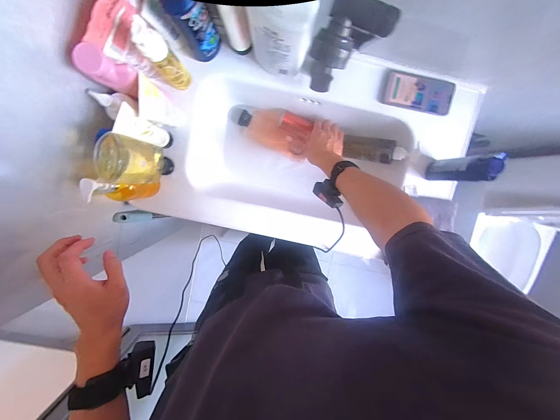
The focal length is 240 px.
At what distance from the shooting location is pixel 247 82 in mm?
645

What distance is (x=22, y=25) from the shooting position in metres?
0.305

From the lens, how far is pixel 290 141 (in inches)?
26.58

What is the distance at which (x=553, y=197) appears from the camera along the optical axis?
906 mm

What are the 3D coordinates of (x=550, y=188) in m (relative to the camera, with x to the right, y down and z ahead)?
(1.051, -0.082, 0.922)

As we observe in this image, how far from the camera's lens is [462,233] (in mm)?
1133

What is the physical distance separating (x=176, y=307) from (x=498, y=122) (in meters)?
1.799

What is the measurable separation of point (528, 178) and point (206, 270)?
1.669m

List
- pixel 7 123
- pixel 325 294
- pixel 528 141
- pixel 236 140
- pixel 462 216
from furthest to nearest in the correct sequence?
pixel 462 216 > pixel 528 141 > pixel 236 140 > pixel 325 294 > pixel 7 123

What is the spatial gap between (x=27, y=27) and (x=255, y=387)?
529 millimetres

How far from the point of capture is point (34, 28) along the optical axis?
318 millimetres

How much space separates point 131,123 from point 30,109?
0.122 meters

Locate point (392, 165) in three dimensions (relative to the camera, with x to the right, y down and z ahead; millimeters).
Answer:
(293, -116, 619)

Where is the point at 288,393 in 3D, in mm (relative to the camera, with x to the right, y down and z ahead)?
(9, 197, 256)

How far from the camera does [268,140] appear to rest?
67.7 cm

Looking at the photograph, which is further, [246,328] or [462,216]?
[462,216]

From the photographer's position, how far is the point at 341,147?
0.590 metres

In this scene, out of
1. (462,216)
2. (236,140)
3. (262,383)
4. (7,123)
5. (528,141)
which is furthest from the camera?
(462,216)

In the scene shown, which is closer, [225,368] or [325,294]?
[225,368]

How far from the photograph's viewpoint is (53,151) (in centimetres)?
38.5

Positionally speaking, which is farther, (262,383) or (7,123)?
(7,123)

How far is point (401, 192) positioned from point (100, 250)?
2.106 ft

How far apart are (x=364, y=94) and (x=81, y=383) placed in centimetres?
75.3
